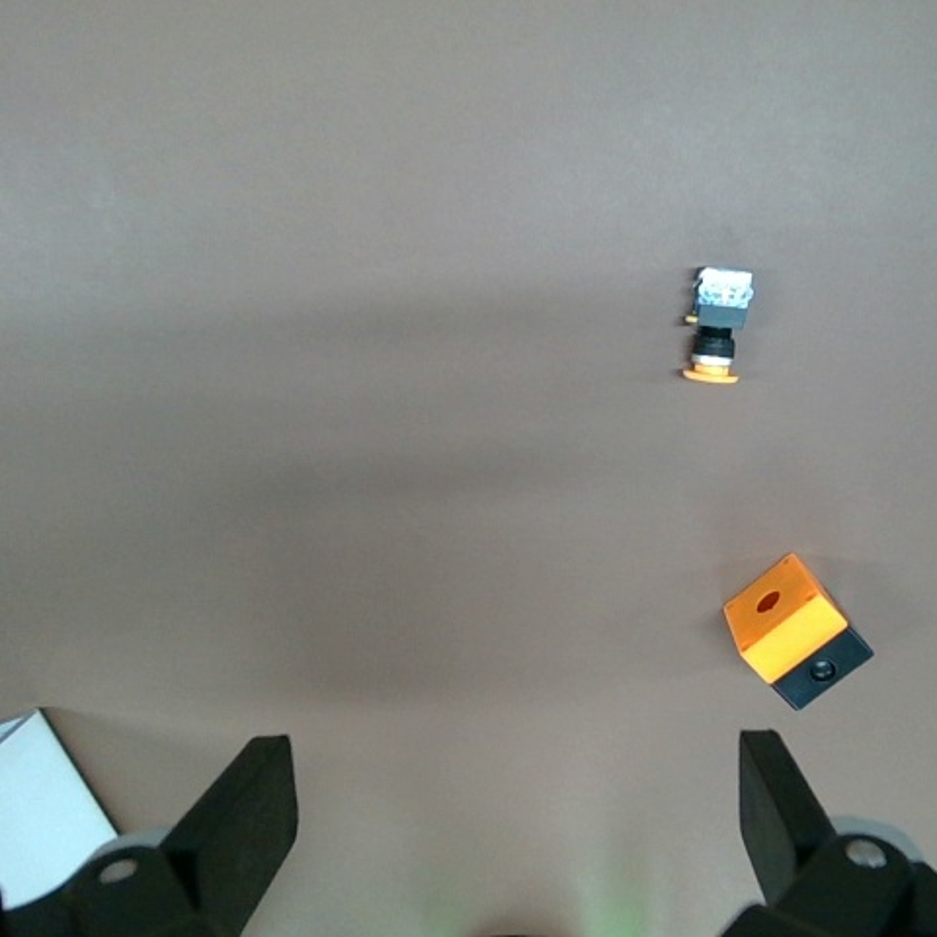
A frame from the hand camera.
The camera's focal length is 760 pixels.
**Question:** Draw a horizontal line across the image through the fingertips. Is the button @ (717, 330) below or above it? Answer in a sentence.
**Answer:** In the image, the button @ (717, 330) is above the fingertips.

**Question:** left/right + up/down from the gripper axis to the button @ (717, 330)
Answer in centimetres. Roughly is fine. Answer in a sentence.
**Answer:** To center the button @ (717, 330) on the tool axis, the gripper moves 12 cm to the right and 11 cm up.

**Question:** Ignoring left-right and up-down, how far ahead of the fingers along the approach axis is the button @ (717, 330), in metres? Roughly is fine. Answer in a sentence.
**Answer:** For the fingertips to be even with the button @ (717, 330), the arm must advance 0.38 m.

